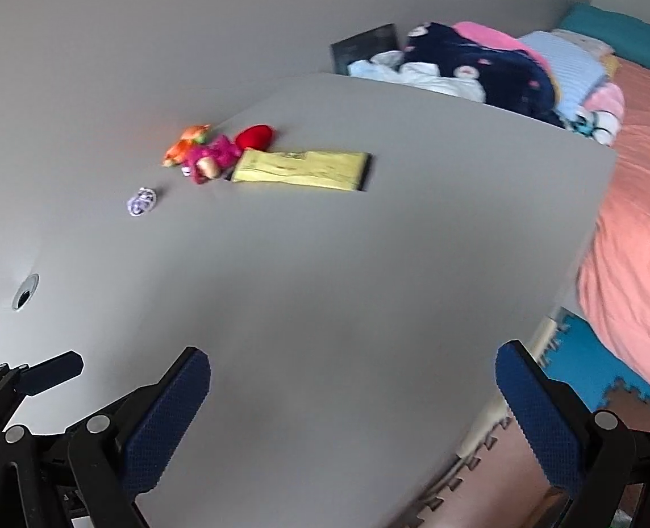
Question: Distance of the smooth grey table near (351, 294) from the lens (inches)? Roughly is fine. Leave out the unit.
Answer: 9

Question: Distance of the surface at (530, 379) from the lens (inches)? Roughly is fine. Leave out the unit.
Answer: 3

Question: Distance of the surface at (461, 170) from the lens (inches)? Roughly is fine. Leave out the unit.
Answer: 11

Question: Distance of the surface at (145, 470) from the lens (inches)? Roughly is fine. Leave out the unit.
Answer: 3

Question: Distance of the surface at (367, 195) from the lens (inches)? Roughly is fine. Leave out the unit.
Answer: 12

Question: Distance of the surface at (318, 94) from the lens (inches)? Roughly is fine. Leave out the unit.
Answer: 19

